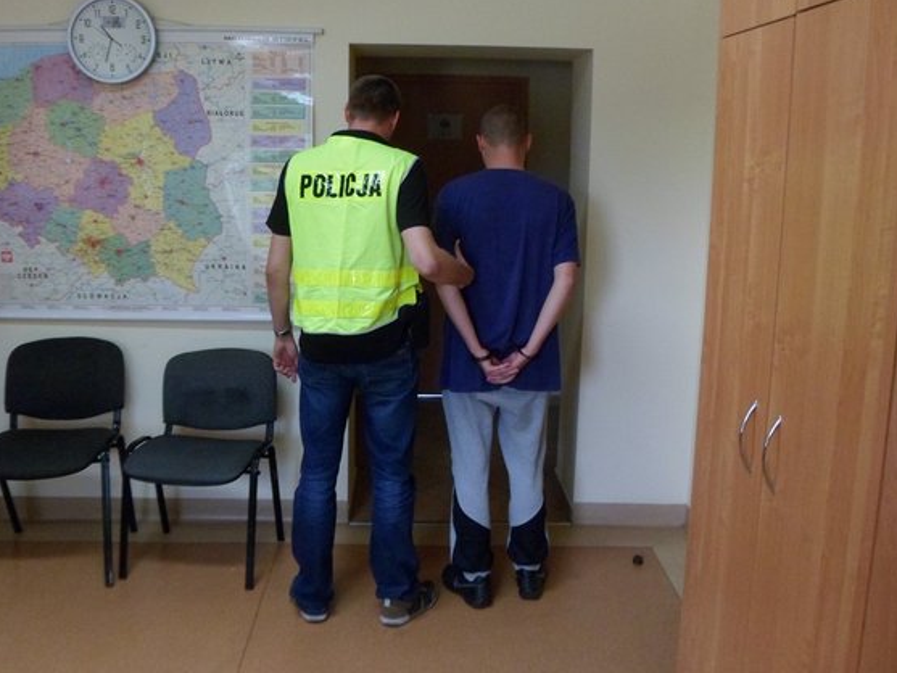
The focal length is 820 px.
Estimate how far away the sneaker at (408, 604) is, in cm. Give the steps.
Opposite edges: (379, 619), (437, 589)
Real size across the line of sight ~ 22.9 cm
Apparent size = sqrt((437 - 379)**2 + (619 - 589)**2) = 65 px
Distance from the camera = focal length * real size / apparent size = 820 * 22.9 / 65 = 288.9 cm
